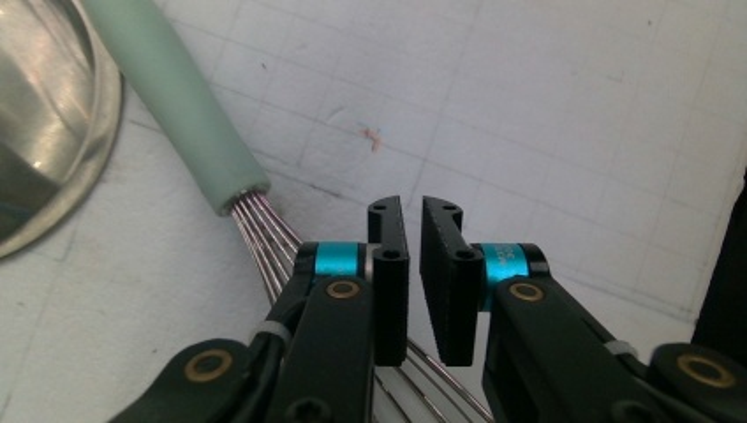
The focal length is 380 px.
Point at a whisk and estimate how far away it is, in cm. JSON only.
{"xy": [418, 392], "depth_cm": 14.8}
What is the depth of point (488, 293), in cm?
7.8
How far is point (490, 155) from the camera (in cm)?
15.4
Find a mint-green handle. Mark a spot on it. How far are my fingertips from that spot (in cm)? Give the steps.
Where the fingertips would meet: pixel (406, 236), depth ≈ 11.4 cm
Mint-green handle: pixel (141, 39), depth ≈ 14.2 cm
Forward = object depth - fingertip depth = 14.2 - 11.4 = 2.8 cm
Right of the fingertips ≈ -9.7 cm
Down from the fingertips ≈ -7.2 cm
Distance = sqrt(forward^2 + right^2 + down^2) = sqrt(2.8^2 + (-9.7)^2 + (-7.2)^2) = 12.4 cm
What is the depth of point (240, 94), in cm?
15.8
